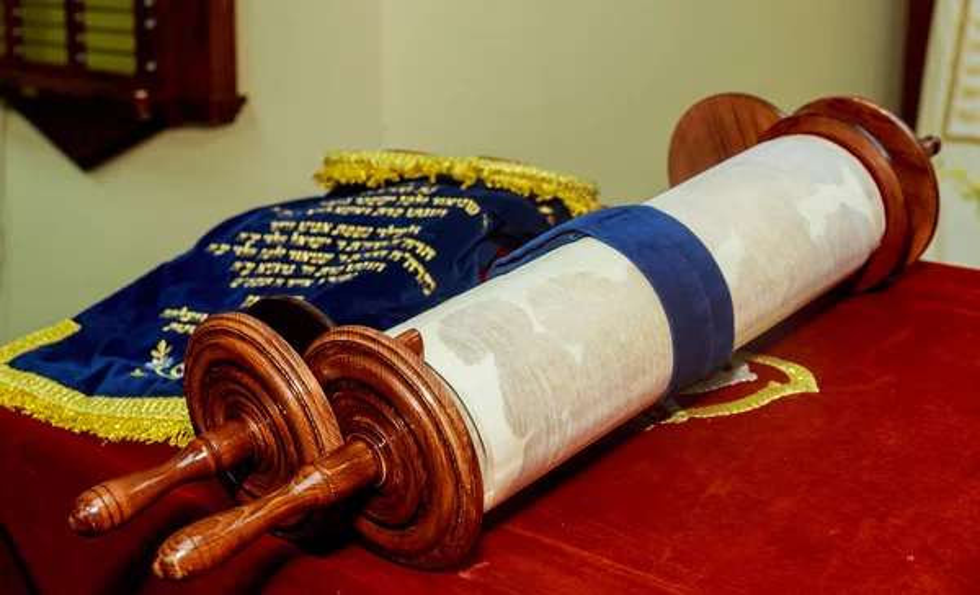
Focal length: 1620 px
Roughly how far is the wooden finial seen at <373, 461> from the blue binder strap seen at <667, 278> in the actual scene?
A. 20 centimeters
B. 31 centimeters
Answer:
B
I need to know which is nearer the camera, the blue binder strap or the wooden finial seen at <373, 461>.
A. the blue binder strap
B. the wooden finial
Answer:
B
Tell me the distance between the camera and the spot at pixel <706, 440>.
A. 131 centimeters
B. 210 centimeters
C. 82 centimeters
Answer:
A
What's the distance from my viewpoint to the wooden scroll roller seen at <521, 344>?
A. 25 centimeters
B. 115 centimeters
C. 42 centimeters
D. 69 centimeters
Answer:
B
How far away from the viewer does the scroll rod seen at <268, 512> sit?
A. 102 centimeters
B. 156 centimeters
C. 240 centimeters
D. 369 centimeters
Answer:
A
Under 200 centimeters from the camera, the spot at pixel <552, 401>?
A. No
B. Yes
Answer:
B
